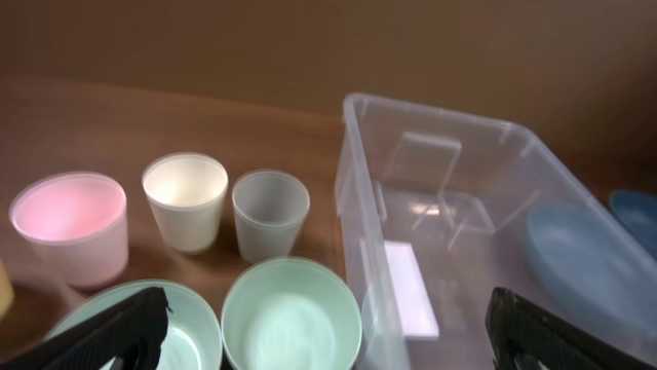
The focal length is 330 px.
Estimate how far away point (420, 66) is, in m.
0.602
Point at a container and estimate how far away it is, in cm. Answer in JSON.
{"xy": [448, 174], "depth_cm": 50.1}
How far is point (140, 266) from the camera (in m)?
0.333
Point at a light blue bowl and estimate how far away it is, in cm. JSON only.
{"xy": [593, 275], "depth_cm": 35.7}
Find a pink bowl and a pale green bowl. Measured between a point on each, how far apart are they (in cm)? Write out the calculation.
Pink bowl: at (67, 212), depth ~ 30.3 cm
Pale green bowl: at (291, 313), depth ~ 33.0 cm
Offset across the image ~ 22.7 cm
Depth offset = 33.0 - 30.3 = 2.7 cm
Total distance = sqrt(offset across the image**2 + depth offset**2) = sqrt(22.7**2 + 2.7**2) = 22.9 cm
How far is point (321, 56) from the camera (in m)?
0.574
